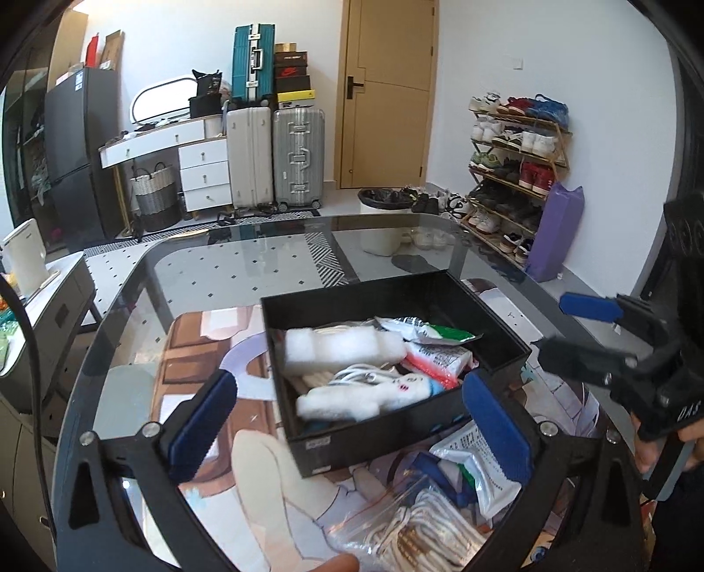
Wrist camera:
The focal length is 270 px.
<question>Locate a green-and-white foil sachet and estimate the distance from the camera (m).</question>
<answer><422, 329>, 0.207 meters</answer>
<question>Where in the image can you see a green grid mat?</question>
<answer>can't see any green grid mat</answer>
<question>From the camera's point of view, which is nearer: the red-and-white printed packet or the spot at pixel <525, 477>?</question>
<answer>spot at pixel <525, 477></answer>
<question>What's the spatial distance between the spot at pixel <196, 119> and the white foam-like block near <342, 345>? Report lengths in m. Just the number.</question>
<answer>1.850</answer>
